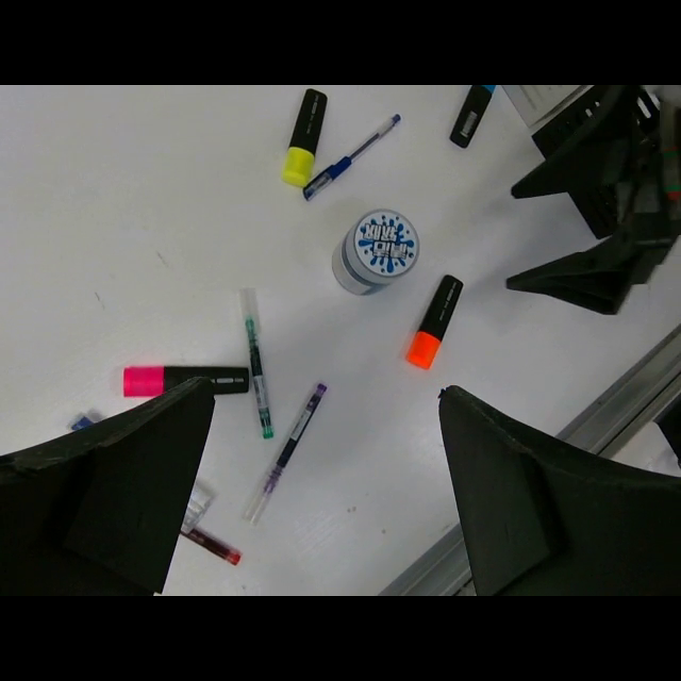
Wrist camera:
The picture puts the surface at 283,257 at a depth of 41.2 centimeters.
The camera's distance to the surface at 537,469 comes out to 7.6 centimeters.
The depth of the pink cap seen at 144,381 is 35.2 centimeters.
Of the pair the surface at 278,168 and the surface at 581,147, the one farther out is the surface at 278,168.
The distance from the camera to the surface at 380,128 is 45.5 centimeters.
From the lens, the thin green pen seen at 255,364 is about 38.8 centimeters away.
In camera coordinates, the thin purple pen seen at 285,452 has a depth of 38.6 centimeters.
